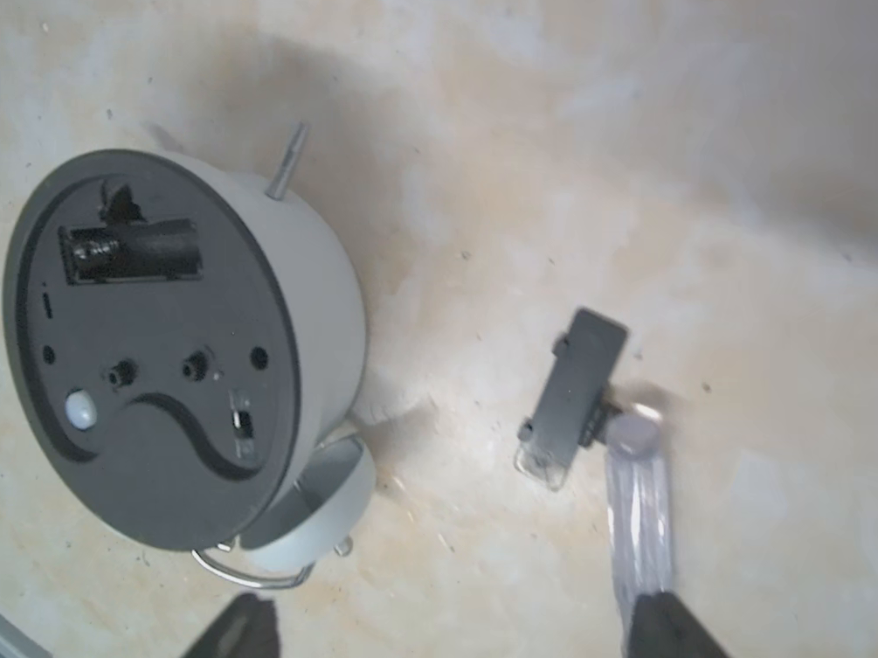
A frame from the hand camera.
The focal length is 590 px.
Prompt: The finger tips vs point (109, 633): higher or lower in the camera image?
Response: higher

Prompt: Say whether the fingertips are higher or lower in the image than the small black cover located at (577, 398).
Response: lower

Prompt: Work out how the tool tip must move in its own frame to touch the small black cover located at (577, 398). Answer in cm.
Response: 3.7 cm right / 2.8 cm down / 8.3 cm forward

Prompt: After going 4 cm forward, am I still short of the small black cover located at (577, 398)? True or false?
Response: true

